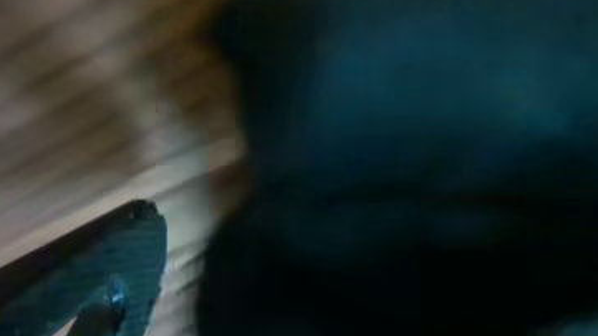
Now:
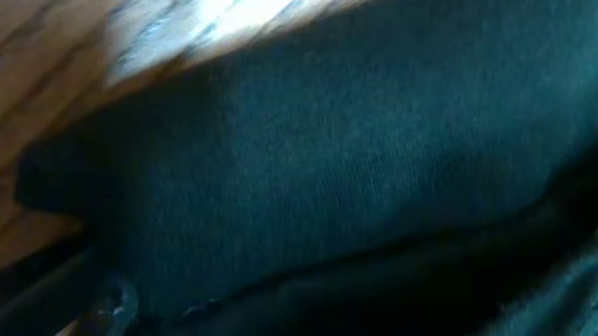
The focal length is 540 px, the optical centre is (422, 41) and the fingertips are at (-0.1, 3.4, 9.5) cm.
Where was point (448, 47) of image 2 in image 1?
out of view
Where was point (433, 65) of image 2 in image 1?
[582, 55]
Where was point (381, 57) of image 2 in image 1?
[537, 31]
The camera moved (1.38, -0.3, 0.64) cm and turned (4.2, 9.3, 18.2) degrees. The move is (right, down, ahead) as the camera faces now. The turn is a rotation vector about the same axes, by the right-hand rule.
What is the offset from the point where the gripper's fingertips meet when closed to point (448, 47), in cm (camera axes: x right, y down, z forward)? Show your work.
Match in image 1: out of view, so can't triangulate
Estimated depth ≈ 11.2 cm
Right of the camera = (x - centre x) * depth / focal length = (448 - 422) * 11.2 / 540 = 0.5 cm
Down from the camera = (y - centre y) * depth / focal length = (47 - 41) * 11.2 / 540 = 0.1 cm
From the fingertips = (right, down, depth) - fingertips = (0.5, 0.1, 11.2) - (-0.1, 3.4, 9.5) = (0.6, -3.3, 1.7) cm
Is that point where the fingertips would close? no
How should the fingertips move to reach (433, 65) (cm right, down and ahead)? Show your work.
Match in image 1: (582, 55)
Lens distortion: small
Corrected for the turn = (582, 55) rotated by (-4.2, -9.3, -18.2) degrees = (494, 57)
Shift in x = 494 - 433 = 61 px
Pixels from centre = 494 - 422 = 72 px
Depth = (focal length * move right - pixels from centre * move ahead) / shift = (540 * 1.38 - 72 * 0.64) / 61 = (745.2 - 46.08) / 61 = 699.12 / 61 = 11.5 cm
Right of the camera = (x - centre x) * depth / focal length = (433 - 422) * 11.5 / 540 = 0.2 cm
Down from the camera = (y - centre y) * depth / focal length = (65 - 41) * 11.5 / 540 = 0.5 cm
From the fingertips = (right, down, depth) - fingertips = (0.2, 0.5, 11.5) - (-0.1, 3.4, 9.5) = (0.3, -2.9, 2.0) cm
Is that point where the fingertips would close? no
